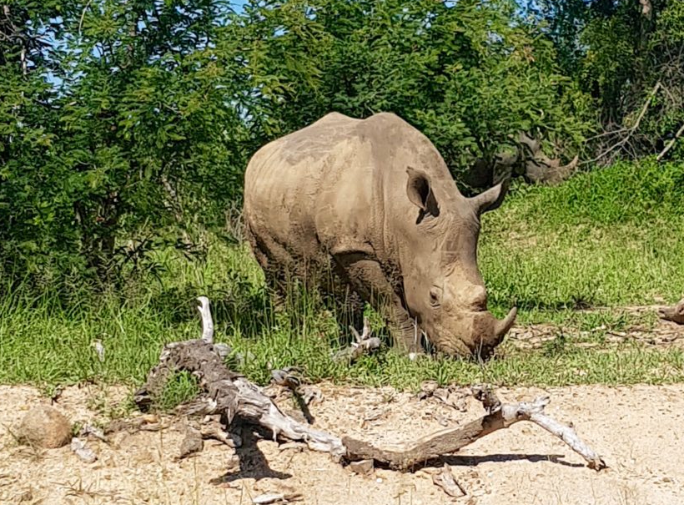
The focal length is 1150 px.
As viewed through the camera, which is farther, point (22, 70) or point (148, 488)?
point (22, 70)

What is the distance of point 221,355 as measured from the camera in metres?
6.78

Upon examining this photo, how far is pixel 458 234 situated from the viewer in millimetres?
8024

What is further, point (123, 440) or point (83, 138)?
point (83, 138)

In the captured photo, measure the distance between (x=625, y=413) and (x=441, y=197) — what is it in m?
2.41

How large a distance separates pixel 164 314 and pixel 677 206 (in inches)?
447

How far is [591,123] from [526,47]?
7.66ft

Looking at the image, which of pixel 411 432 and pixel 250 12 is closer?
pixel 411 432

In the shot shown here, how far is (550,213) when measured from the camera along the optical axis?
1837cm

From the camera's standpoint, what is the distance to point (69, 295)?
8953 mm

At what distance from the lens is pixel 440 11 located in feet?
36.6

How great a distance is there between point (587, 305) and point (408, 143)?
158 inches

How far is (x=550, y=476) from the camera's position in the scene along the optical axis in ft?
18.1

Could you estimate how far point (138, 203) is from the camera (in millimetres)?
9176

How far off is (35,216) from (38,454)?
3.39 meters

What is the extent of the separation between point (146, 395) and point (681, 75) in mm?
15858

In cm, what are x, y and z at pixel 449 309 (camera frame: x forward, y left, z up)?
(785, -73, -39)

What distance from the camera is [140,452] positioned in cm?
583

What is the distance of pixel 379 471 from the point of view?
18.4 ft

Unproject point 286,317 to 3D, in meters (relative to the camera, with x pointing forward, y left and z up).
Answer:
(8.70, 0.42, -0.49)

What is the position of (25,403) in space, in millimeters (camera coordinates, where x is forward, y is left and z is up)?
(6544, 1787, -852)

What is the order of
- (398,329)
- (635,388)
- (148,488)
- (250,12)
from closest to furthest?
(148,488) < (635,388) < (398,329) < (250,12)

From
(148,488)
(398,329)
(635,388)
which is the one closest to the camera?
(148,488)
